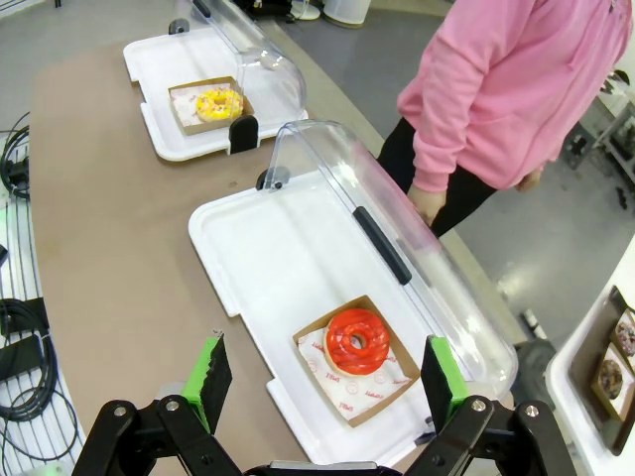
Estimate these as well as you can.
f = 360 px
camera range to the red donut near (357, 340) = 18.7 in.
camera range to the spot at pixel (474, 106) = 20.7 in.
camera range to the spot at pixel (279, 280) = 20.4 in.
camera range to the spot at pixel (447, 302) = 14.5 in.
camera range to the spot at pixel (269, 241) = 21.5 in.
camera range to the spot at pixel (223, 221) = 21.2 in.
